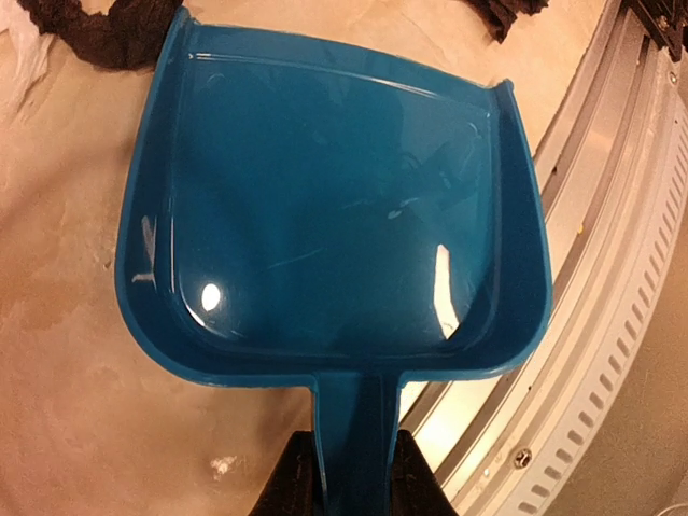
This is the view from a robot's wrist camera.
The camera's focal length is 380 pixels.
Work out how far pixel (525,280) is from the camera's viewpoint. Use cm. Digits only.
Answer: 10.5
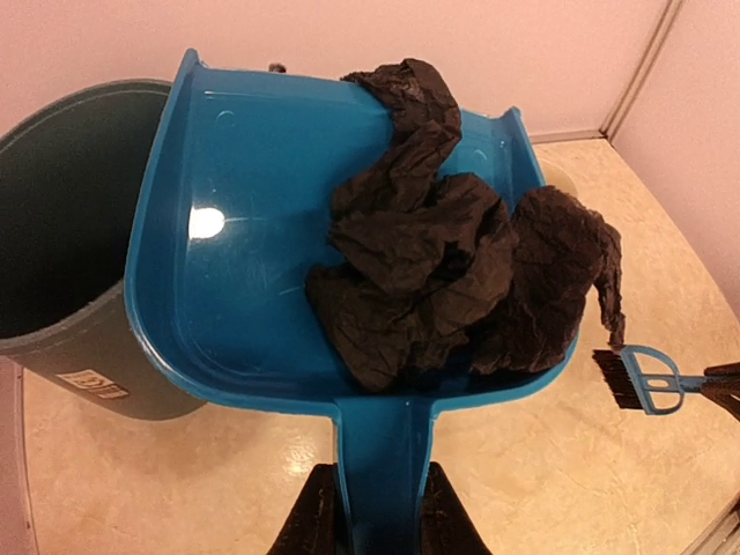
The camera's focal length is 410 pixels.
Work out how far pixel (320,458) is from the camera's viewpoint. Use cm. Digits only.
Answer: 39.3
